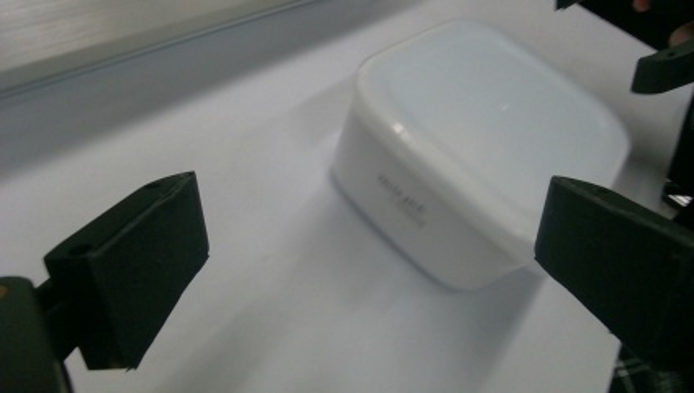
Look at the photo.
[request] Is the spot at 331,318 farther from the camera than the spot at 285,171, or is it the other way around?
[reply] The spot at 285,171
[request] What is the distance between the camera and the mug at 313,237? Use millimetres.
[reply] Not in view
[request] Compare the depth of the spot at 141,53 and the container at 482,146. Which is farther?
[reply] The spot at 141,53
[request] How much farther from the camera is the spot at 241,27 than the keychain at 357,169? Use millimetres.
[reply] Not found
